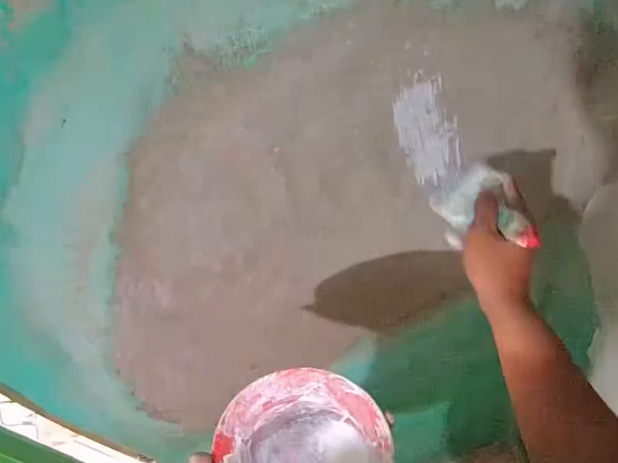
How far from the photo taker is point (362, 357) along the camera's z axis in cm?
75.6

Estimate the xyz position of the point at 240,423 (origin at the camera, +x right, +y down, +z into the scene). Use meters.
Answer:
(-0.062, 0.164, 0.396)

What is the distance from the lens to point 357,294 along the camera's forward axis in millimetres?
637

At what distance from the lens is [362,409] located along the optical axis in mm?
376

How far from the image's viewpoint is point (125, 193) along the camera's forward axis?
0.394 m

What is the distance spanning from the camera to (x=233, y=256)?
49.6 centimetres

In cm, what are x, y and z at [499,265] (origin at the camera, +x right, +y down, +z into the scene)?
(16.3, 2.7, 39.9)

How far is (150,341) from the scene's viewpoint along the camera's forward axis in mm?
533

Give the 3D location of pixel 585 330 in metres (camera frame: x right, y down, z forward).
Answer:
(0.464, 0.159, 0.713)

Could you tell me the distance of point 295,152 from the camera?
435 mm

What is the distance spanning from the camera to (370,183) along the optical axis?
19.71 inches

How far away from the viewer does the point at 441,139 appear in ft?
1.609
